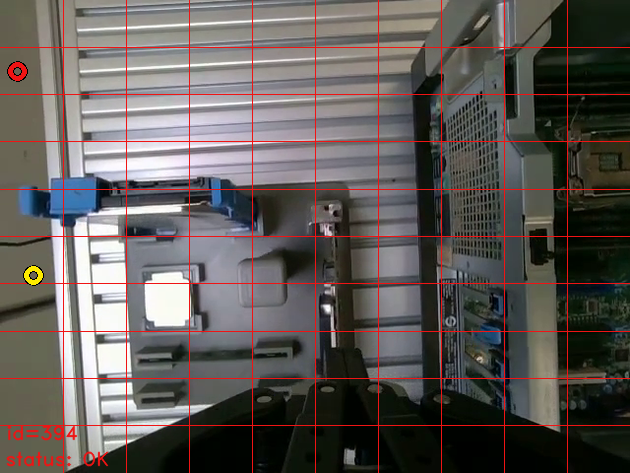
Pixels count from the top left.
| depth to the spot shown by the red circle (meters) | 1.227 |
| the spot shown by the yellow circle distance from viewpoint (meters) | 1.227 |
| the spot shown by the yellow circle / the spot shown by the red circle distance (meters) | 0.652 |
